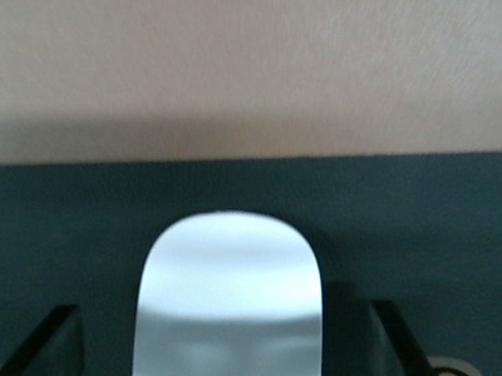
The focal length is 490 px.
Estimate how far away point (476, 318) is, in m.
0.17
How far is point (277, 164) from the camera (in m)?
0.16
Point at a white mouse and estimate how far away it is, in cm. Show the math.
Pixel: (230, 305)
Opposite edges: (135, 316), (322, 320)
Apparent size = sqrt((322 - 135)^2 + (320 - 316)^2) = 187 px
Actual size: about 5.9 cm
Depth = focal length * actual size / apparent size = 490 * 5.9 / 187 = 15.5 cm
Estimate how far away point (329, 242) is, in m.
0.16
